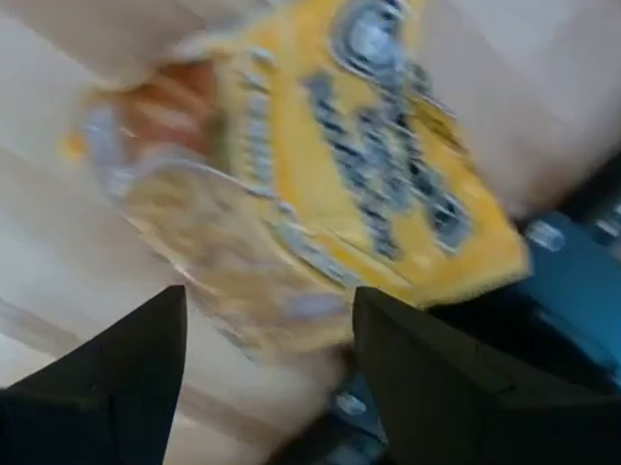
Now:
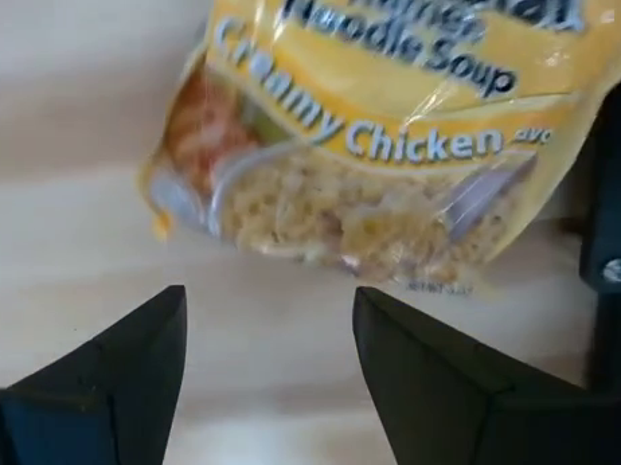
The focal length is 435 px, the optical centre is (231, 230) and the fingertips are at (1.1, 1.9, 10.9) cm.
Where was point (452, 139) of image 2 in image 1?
[334, 262]
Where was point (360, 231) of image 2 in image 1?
[225, 276]
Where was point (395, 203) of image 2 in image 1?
[265, 273]
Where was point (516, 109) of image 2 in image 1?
[384, 274]
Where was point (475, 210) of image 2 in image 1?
[308, 313]
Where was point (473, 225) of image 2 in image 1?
[298, 322]
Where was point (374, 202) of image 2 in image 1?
[252, 262]
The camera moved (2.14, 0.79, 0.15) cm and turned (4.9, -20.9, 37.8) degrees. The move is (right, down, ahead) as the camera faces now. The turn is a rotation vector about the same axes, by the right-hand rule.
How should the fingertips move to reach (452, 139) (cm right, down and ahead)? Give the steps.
Match in image 1: (334, 262)
Lens distortion: small
Without the rotation = (334, 262) rotated by (-4.9, 20.9, -37.8) degrees = (525, 166)
Parallax in x = 525 - 452 = 73 px
Pixels from centre = 525 - 231 = 294 px
Depth = (focal length * move right - pixels from centre * move ahead) / parallax = (435 * 2.14 - 294 * 0.15) / 73 = (930.9 - 44.1) / 73 = 886.8 / 73 = 12.1 cm
Right of the camera = (x - centre x) * depth / focal length = (452 - 231) * 12.1 / 435 = 6.1 cm
Down from the camera = (y - centre y) * depth / focal length = (139 - 230) * 12.1 / 435 = -2.5 cm
From the fingertips = (right, down, depth) - fingertips = (6.1, -2.5, 12.1) - (1.1, 1.9, 10.9) = (5.0, -4.4, 1.2) cm
Would the fingertips close on that exact spot? no
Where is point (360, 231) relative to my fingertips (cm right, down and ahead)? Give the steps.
Match in image 1: (225, 276)
Lens distortion: small
Without the rotation = (225, 276) rotated by (-4.9, 20.9, -37.8) degrees = (425, 256)
Parallax in x = 425 - 360 = 65 px
Pixels from centre = 425 - 231 = 194 px
Depth = (focal length * move right - pixels from centre * move ahead) / parallax = (435 * 2.14 - 194 * 0.15) / 65 = (930.9 - 29.1) / 65 = 901.8 / 65 = 13.9 cm
Right of the camera = (x - centre x) * depth / focal length = (360 - 231) * 13.9 / 435 = 4.1 cm
Down from the camera = (y - centre y) * depth / focal length = (231 - 230) * 13.9 / 435 = 0.0 cm
From the fingertips = (right, down, depth) - fingertips = (4.1, 0.0, 13.9) - (1.1, 1.9, 10.9) = (3.0, -1.9, 3.0) cm
Would the fingertips close on that exact spot? no
